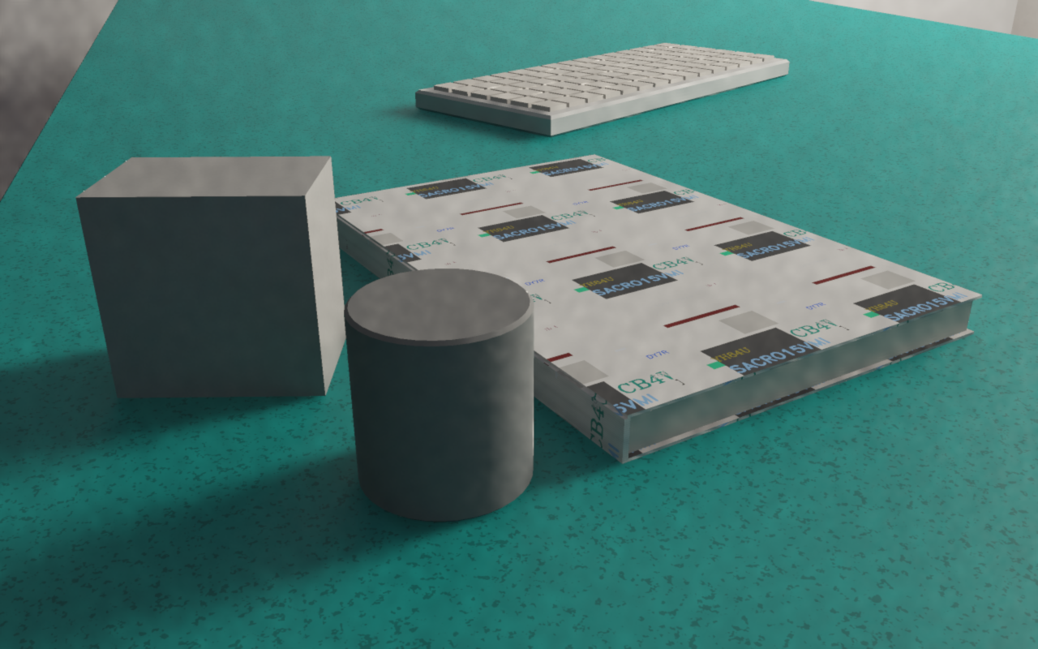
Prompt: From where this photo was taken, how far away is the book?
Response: 12.8 inches.

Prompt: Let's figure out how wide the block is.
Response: 2.9 inches.

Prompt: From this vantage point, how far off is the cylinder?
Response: 8.5 inches.

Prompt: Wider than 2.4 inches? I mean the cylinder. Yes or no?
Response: No.

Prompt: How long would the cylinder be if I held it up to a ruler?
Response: 2.6 inches.

